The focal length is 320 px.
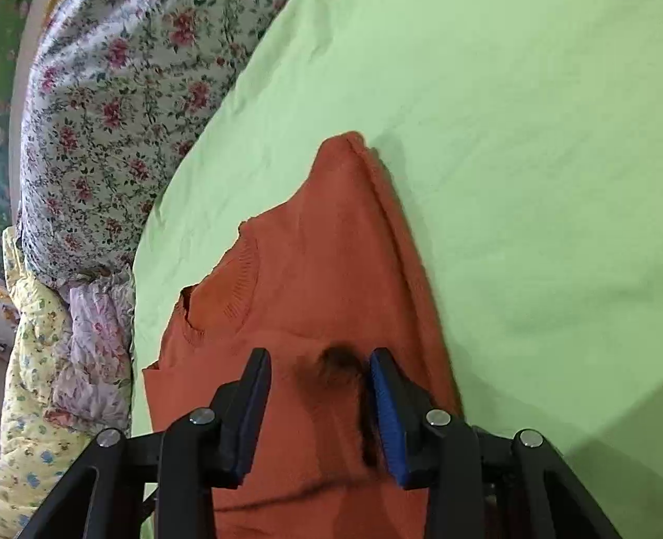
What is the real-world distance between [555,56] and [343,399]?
0.176 meters

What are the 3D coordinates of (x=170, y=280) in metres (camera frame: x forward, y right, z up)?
(0.450, -0.244, -0.015)

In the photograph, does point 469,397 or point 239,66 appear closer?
point 469,397

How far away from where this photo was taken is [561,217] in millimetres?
84

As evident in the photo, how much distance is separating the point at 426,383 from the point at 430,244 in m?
0.056

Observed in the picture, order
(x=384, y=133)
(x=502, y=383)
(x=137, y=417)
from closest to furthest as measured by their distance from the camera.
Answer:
(x=502, y=383), (x=384, y=133), (x=137, y=417)

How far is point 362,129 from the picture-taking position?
0.621 feet

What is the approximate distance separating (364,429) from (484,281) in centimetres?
7.8

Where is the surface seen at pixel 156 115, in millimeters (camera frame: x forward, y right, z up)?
(376, -248, 223)

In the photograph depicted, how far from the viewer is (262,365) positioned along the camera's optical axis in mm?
105

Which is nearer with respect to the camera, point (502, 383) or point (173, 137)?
point (502, 383)

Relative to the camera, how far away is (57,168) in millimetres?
380

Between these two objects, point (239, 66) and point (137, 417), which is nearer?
point (239, 66)

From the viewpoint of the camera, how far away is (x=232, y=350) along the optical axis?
9.66 inches

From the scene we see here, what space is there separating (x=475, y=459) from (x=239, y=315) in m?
0.228

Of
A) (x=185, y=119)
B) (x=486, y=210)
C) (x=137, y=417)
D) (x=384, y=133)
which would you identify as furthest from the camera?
(x=137, y=417)

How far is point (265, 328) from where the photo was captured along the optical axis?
214mm

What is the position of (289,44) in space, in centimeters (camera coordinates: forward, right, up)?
(28.9, -4.3, 24.7)

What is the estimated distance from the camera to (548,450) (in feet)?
0.192

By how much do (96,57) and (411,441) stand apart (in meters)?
0.503

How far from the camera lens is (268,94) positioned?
31.4 centimetres

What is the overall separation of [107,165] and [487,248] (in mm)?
549

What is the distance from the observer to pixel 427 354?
11.0 cm
